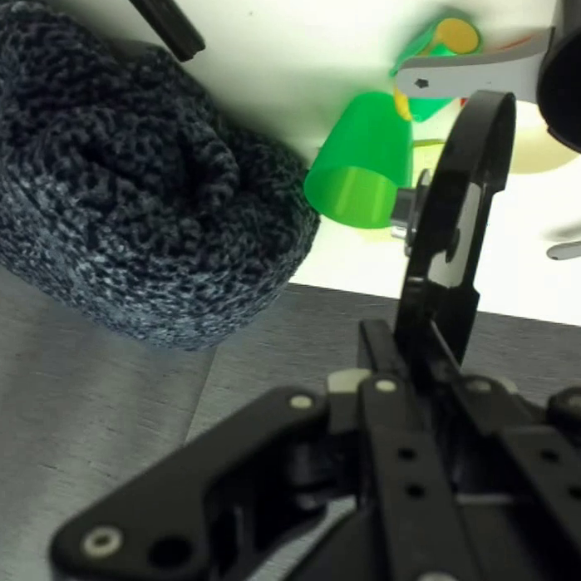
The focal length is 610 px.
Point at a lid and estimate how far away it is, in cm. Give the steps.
Pixel: (439, 295)
Edges: (429, 329), (484, 91)
Apparent size = √((484 − 429)² + (329 − 91)²) = 244 px
Actual size ≈ 6.8 cm
Distance = focal length × actual size / apparent size = 610 × 6.8 / 244 = 17.0 cm
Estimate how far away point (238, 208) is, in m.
0.450
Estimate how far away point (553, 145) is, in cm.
41.1
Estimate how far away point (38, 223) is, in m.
0.419
